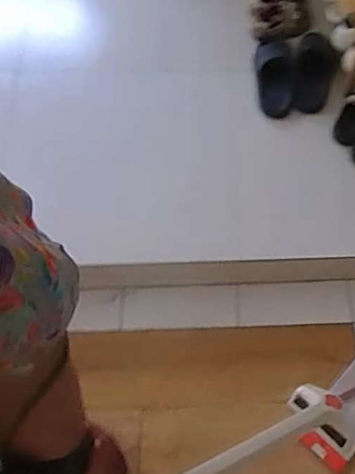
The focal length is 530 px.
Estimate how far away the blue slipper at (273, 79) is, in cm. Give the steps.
Edges: (275, 39), (274, 119)
Physical span across the line of sight ≈ 23.1 cm
Span in pixels = √((275 - 274)² + (119 - 39)²) = 80 px
Distance from the camera = focal length × physical span / span in pixels = 530 × 23.1 / 80 = 153.0 cm
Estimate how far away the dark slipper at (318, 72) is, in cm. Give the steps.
Edges: (317, 32), (313, 114)
Physical span across the line of sight ≈ 23.6 cm
Span in pixels = √((317 - 313)² + (114 - 32)²) = 82 px
Distance from the camera = focal length × physical span / span in pixels = 530 × 23.6 / 82 = 152.5 cm
